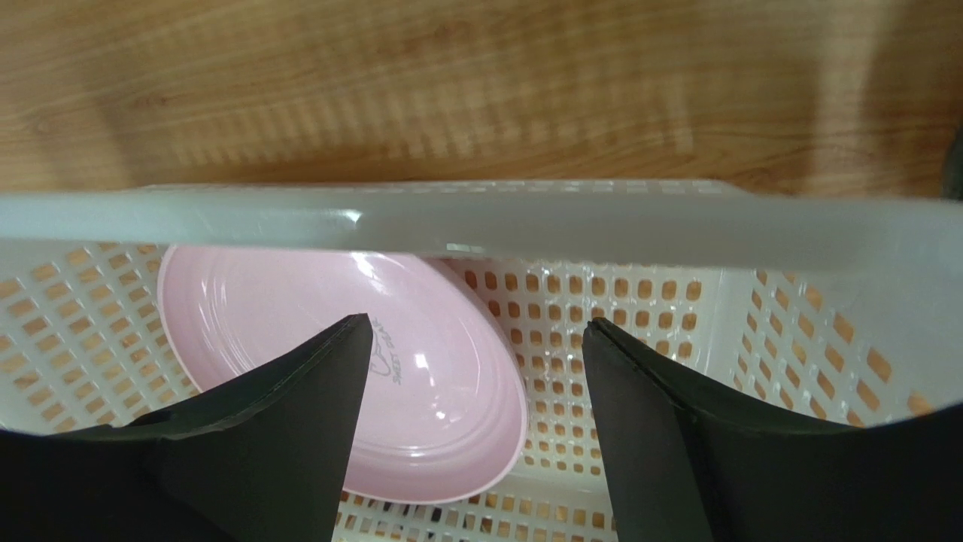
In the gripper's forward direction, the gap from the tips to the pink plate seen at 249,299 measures 7.8 cm.
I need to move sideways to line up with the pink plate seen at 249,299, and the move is 12.7 cm left.
